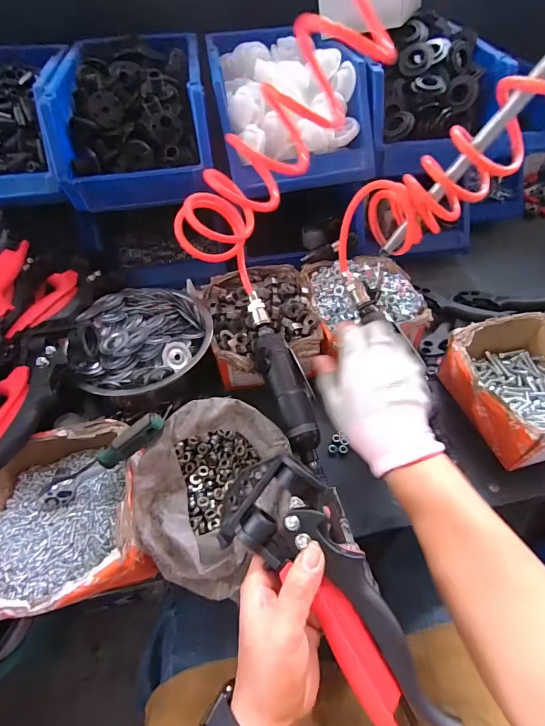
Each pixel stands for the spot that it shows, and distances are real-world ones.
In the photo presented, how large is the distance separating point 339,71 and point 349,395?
0.45 m

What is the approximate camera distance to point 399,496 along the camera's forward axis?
31.4 centimetres

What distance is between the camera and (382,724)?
24.3 cm

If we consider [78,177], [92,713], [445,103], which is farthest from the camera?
[92,713]

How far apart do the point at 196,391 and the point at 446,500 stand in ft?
1.08

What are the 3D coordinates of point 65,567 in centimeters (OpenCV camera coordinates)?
(-18.4, 18.2, 33.4)

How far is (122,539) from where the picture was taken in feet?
1.02

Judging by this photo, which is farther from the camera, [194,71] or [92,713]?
[92,713]

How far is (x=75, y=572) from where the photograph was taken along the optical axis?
1.090 feet

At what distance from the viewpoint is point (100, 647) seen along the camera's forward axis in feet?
2.63

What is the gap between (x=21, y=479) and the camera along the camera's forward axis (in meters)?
0.40

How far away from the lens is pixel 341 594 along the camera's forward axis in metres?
0.26

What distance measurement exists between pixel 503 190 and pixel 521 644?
0.75 m

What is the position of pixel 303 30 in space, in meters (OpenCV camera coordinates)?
(0.029, -0.308, 0.348)

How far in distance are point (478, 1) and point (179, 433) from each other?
3.940 ft

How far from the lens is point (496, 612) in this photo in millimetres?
267

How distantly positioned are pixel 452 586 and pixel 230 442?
9.28 inches

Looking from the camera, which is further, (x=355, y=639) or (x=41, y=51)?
(x=41, y=51)

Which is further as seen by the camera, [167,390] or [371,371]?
[167,390]

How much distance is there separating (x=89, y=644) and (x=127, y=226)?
33.93 inches

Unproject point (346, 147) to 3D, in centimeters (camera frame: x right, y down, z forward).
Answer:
(10.5, -30.5, 53.2)

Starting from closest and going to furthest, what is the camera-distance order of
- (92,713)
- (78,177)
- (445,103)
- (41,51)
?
(78,177) < (445,103) < (41,51) < (92,713)

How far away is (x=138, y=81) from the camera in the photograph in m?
0.53
